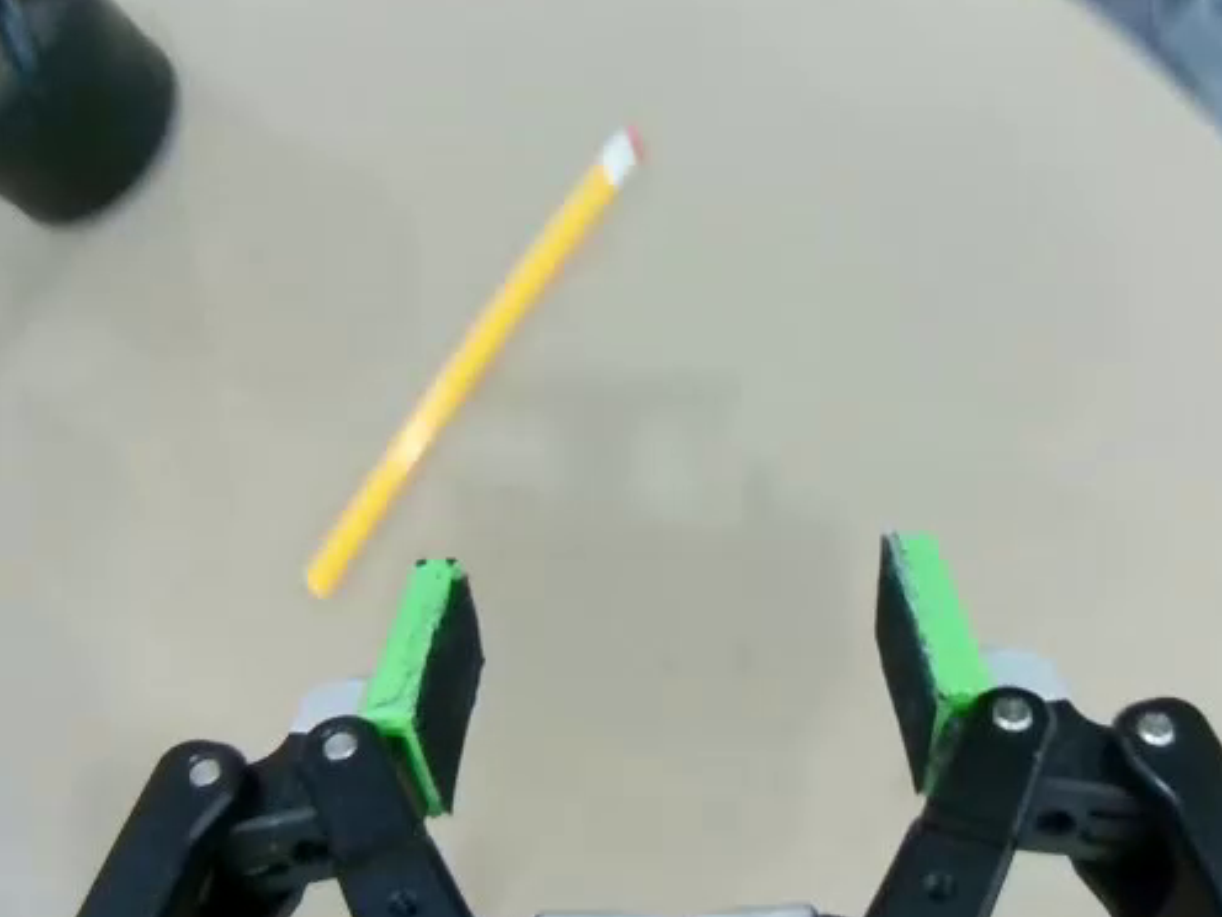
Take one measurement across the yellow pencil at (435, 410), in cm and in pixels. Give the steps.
Real size ≈ 18.7 cm
Opposite edges: (309, 587), (632, 136)
Size in the image = √((632 − 309)² + (587 − 136)²) = 555 px
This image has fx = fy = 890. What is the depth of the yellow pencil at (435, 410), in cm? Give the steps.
Distance = focal length × real size / size in the image = 890 × 18.7 / 555 = 30.0 cm
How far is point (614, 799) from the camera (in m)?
0.282
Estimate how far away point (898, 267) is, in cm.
31.0
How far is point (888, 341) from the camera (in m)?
0.307
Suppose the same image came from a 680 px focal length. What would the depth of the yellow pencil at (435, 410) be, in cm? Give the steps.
Distance = focal length × real size / size in the image = 680 × 18.7 / 555 = 22.9 cm
